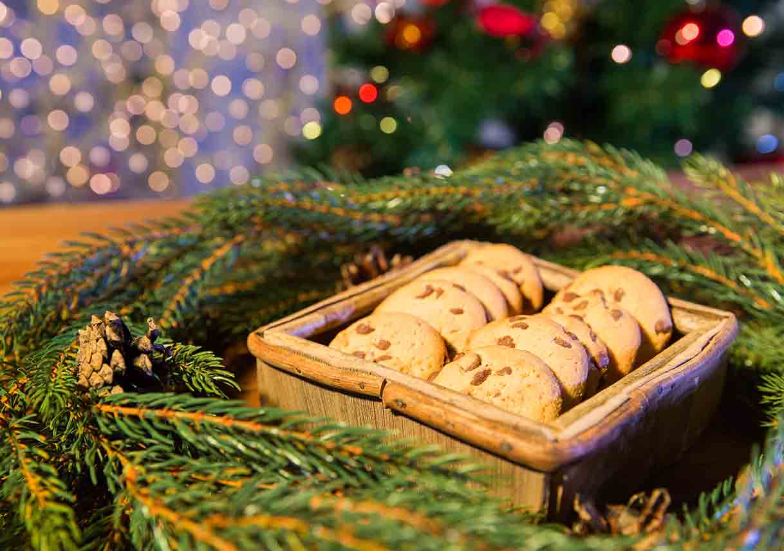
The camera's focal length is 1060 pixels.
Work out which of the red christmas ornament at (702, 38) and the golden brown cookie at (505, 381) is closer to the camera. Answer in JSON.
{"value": "golden brown cookie"}
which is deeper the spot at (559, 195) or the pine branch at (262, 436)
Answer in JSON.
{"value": "spot at (559, 195)"}
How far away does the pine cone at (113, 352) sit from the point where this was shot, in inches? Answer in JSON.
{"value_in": 19.4}
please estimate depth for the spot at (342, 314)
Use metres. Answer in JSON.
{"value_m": 0.594}
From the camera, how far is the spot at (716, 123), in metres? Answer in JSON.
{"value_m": 1.280}
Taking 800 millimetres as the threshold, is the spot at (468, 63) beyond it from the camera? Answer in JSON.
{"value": true}
